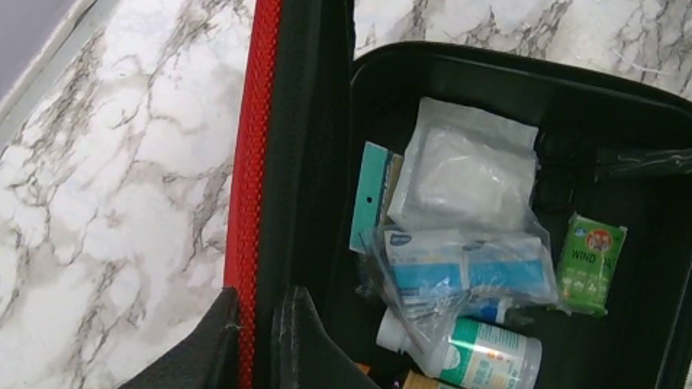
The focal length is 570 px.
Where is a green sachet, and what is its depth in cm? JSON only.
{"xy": [594, 244], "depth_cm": 36.5}
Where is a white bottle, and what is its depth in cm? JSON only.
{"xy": [486, 360], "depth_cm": 35.0}
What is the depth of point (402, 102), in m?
0.416
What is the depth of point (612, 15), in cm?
41.5
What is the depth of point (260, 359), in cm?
12.3
